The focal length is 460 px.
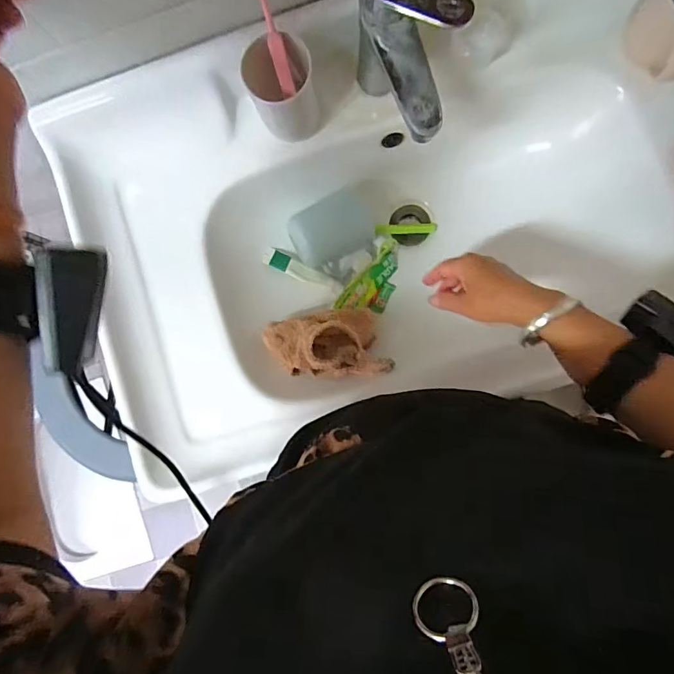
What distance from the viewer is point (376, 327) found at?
615 mm

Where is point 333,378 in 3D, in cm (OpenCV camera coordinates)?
(-0.5, 5.2, 57.2)

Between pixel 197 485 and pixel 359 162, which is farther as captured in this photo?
pixel 359 162

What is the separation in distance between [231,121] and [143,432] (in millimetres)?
388

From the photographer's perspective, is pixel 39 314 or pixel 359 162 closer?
pixel 39 314

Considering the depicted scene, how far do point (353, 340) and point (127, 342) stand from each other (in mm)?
269

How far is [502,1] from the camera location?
0.536 m

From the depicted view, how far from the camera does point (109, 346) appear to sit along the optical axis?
0.524 meters

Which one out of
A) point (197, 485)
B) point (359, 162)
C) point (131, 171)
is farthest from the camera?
point (359, 162)

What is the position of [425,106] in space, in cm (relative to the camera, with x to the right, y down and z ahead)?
(8.2, -21.6, 43.1)

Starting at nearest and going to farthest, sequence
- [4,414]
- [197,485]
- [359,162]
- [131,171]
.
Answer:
[4,414] → [197,485] → [131,171] → [359,162]

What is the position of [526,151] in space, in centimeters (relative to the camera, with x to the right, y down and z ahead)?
(24.1, -23.5, 58.7)

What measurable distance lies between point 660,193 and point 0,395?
0.634 meters

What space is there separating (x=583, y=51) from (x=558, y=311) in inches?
13.80

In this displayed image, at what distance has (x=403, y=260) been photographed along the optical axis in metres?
0.677

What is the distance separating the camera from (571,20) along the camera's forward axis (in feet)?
1.735

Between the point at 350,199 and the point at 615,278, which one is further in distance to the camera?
the point at 350,199

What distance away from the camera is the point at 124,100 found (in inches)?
20.70

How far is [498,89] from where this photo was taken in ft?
1.904

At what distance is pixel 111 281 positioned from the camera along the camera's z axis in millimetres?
543

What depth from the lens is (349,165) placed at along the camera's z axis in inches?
24.95

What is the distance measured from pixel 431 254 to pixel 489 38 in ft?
0.865

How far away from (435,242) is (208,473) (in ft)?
1.437
